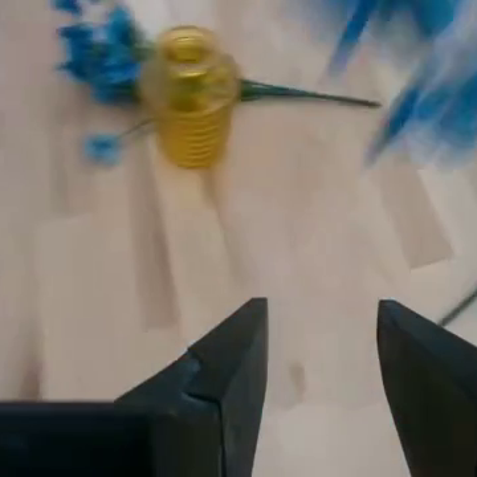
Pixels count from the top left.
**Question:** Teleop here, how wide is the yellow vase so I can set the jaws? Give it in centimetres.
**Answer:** 6.6

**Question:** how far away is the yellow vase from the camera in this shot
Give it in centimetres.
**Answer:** 28.5

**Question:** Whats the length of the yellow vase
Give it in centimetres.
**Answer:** 10.4

